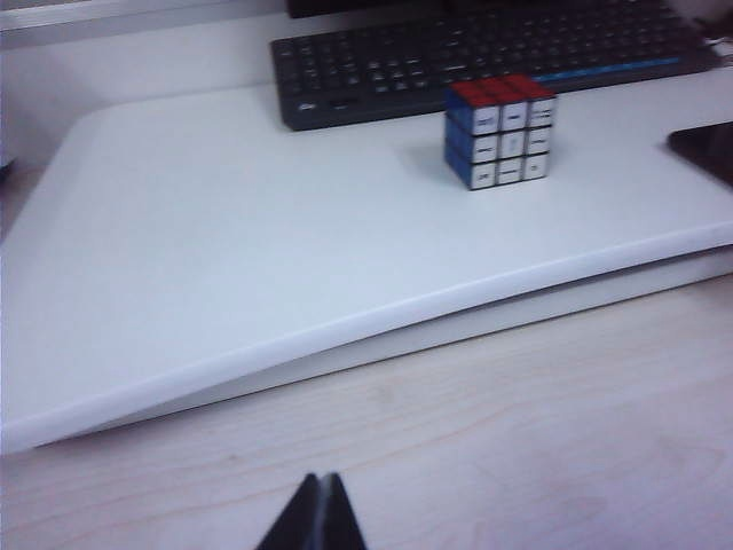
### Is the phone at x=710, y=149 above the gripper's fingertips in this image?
Yes.

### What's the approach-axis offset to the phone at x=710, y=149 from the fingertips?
Around 29.2cm forward.

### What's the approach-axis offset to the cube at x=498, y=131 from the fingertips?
Around 27.4cm forward.

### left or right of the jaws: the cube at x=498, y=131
Right, that's it.

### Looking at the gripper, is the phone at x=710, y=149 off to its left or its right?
That's right.

